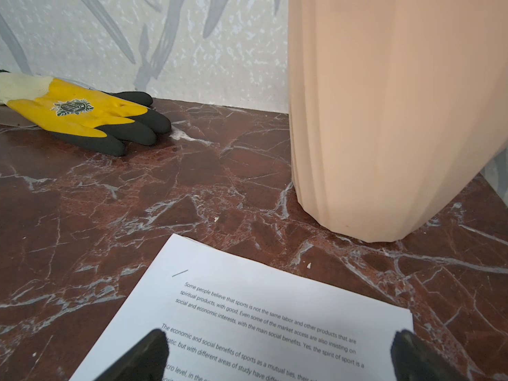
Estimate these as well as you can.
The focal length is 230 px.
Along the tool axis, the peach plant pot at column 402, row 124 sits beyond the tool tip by 8 cm.
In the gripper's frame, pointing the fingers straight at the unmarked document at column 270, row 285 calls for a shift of 1 cm to the left and 5 cm down.
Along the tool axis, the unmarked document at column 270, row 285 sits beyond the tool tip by 8 cm.
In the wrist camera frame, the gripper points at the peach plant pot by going up.
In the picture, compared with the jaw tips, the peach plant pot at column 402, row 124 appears higher.
